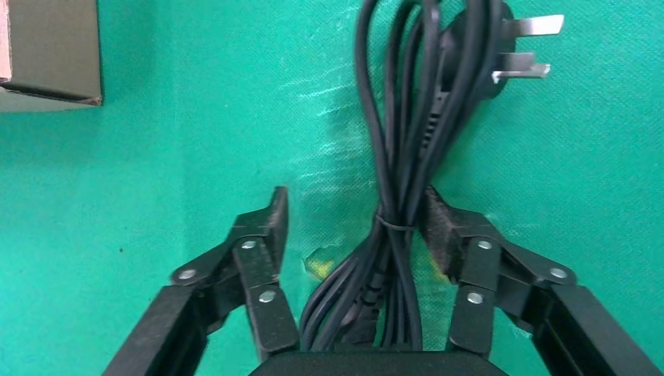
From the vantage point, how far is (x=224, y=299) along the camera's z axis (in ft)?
0.364

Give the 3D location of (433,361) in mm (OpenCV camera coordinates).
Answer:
(21, 35, 70)

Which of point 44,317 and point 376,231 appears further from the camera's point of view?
point 44,317

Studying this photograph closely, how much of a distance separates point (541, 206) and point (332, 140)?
3.80 inches

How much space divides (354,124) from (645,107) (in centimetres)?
11.3

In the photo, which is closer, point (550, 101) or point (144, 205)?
point (550, 101)

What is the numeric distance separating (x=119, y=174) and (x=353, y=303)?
166mm

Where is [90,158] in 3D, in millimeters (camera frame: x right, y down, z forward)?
(-157, -22, 219)

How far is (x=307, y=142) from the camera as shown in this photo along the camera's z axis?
172 millimetres

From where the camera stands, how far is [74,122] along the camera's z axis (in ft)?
0.722

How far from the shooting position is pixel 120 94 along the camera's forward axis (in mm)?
206

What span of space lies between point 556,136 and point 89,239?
27.6 cm

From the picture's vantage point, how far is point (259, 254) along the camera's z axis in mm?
112

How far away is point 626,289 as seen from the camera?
0.136m

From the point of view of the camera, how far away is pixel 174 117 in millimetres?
195

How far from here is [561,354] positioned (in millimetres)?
90

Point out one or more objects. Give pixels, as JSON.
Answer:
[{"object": "cable", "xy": [399, 156]}]

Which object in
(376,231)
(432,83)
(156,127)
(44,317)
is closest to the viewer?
(432,83)
